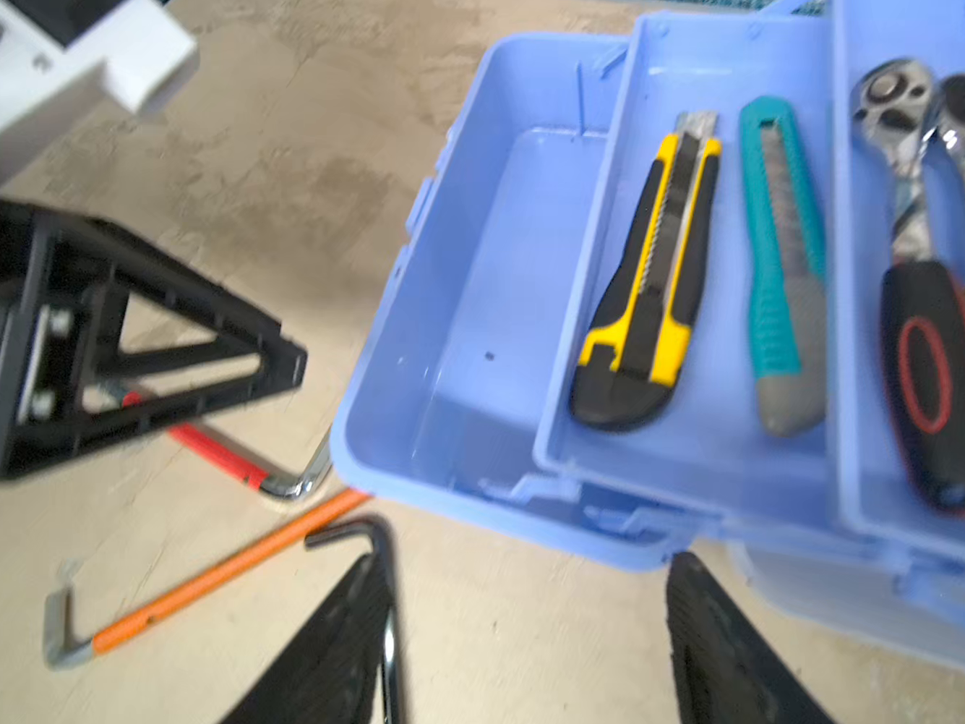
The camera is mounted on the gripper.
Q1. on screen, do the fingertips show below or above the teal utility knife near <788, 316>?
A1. below

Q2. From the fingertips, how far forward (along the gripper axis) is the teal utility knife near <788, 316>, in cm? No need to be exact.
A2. 10

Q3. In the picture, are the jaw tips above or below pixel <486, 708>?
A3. above

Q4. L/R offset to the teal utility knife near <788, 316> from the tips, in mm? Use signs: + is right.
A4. +102

